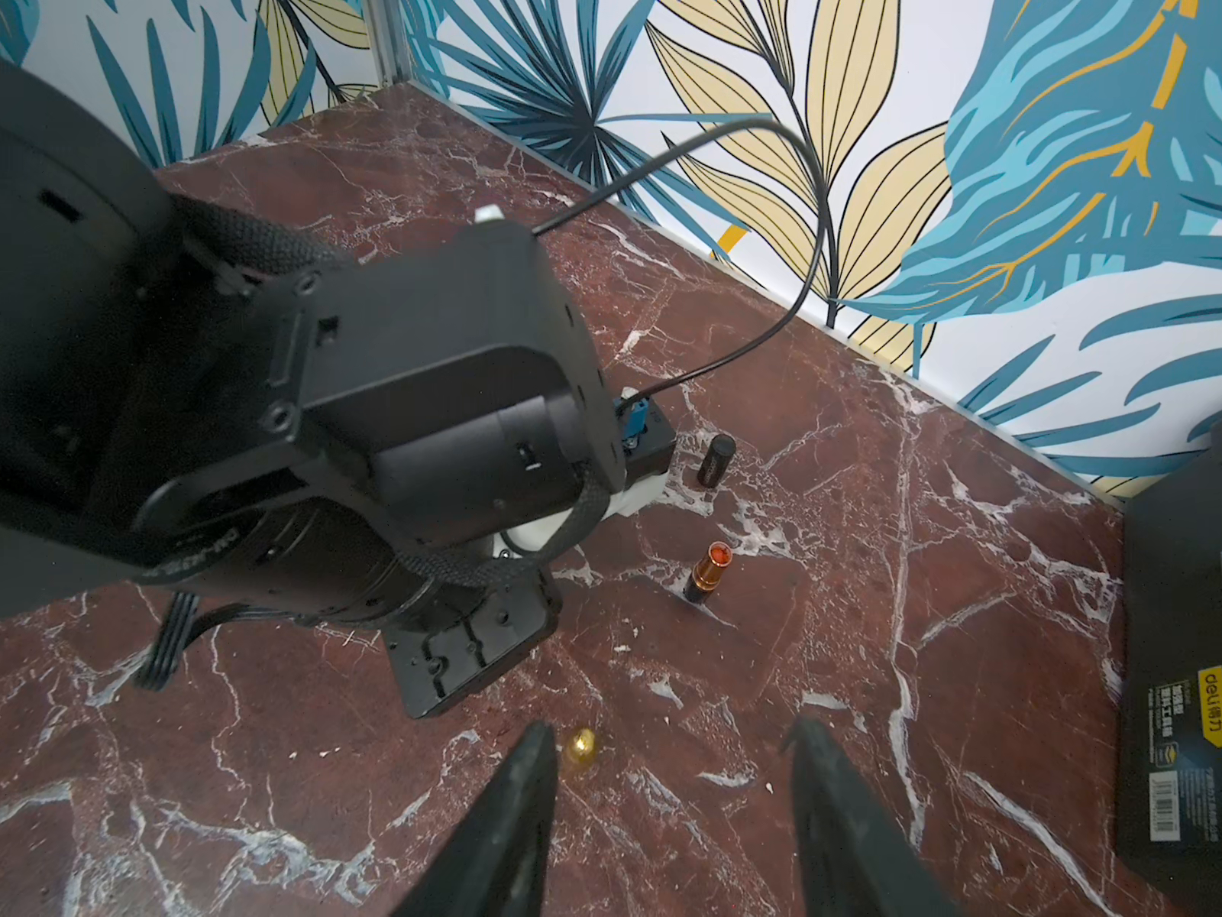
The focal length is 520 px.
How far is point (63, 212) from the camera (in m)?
0.093
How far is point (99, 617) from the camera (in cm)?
30.2
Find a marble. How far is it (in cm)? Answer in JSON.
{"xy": [915, 609], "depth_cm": 41.8}
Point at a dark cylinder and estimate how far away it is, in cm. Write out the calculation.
Location: (721, 447)
Endpoints: (703, 486), (728, 435)
Size in pixels = sqrt((728 - 703)^2 + (486 - 435)^2) = 57 px
Physical size: about 4.8 cm
Distance from the camera = focal length * physical size / size in pixels = 520 * 4.8 / 57 = 43.8 cm
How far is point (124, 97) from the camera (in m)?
0.507
